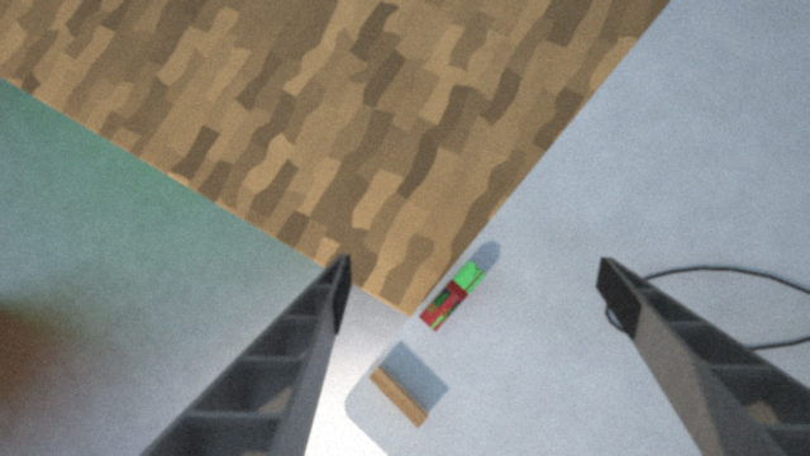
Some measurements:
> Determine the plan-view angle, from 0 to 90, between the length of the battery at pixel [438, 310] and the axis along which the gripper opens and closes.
48°
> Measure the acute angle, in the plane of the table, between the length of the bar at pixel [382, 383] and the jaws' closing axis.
42°
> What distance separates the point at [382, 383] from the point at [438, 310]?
8.0 cm
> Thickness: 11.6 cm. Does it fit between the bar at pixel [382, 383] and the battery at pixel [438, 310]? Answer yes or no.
no
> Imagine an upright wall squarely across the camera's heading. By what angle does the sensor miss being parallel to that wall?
78°
